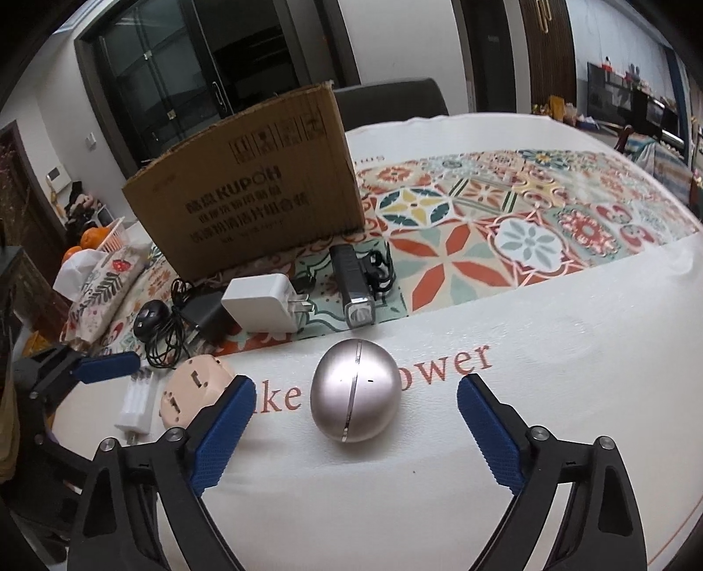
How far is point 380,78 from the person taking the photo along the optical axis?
1034mm

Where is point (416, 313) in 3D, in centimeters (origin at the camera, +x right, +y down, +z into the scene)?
(4.5, 0.8, 19.4)

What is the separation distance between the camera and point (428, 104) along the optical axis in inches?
25.46

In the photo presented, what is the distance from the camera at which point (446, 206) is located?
27.6 cm

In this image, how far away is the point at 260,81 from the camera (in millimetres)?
2335

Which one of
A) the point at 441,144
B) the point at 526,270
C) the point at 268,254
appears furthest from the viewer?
the point at 441,144

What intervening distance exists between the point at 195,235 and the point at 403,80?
0.80 meters

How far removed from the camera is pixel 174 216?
219 millimetres

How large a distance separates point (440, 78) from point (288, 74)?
2401 millimetres

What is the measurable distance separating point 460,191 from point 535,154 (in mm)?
230

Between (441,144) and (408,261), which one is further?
(441,144)

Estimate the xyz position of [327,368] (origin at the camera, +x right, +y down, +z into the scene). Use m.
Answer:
(-0.016, 0.037, 0.151)

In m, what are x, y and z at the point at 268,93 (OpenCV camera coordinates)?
(-1.073, -2.582, 2.475)

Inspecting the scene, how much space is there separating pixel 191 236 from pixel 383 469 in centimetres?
27.1

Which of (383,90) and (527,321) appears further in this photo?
(383,90)

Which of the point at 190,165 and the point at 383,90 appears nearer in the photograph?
the point at 190,165

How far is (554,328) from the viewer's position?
0.16m

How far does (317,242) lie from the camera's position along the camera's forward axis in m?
0.28

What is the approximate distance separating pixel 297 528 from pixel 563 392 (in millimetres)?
183

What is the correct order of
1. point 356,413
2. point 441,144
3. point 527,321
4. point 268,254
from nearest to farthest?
point 356,413
point 527,321
point 268,254
point 441,144

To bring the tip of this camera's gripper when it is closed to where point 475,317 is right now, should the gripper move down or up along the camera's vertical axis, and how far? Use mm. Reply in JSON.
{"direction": "up", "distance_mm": 26}

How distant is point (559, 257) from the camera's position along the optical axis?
195 mm

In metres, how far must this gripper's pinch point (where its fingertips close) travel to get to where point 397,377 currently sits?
0.03

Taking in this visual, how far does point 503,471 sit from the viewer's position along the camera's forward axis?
2.52 inches

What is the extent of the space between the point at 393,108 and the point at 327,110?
0.67 meters

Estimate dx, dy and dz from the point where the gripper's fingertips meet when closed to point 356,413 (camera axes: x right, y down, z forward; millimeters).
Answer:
(0, 20, 1)

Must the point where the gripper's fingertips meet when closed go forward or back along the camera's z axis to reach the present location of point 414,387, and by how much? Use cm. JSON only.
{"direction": "forward", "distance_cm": 3.0}
